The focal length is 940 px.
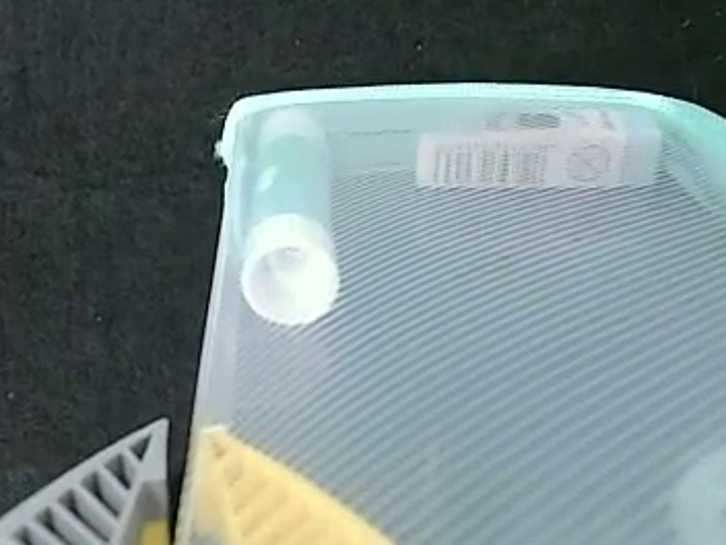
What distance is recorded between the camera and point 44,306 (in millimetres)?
234

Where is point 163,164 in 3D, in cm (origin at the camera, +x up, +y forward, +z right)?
(2.8, 23.6, -5.1)

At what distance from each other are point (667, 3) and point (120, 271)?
152mm

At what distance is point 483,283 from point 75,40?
121 millimetres

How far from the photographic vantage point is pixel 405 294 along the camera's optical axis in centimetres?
19.6

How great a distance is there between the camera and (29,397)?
235 millimetres

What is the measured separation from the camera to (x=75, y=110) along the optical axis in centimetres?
23.3

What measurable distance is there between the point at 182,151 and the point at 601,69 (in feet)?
0.350

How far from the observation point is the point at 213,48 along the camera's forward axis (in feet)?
0.775

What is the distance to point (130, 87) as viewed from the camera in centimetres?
23.4

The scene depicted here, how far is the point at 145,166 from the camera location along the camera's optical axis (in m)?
0.235

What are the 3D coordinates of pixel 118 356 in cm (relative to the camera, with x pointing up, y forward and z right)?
(-2.2, 23.7, -6.3)

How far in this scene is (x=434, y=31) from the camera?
0.793 ft

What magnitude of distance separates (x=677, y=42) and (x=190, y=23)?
0.121m

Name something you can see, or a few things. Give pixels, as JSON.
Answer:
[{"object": "white tube", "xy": [287, 263]}]
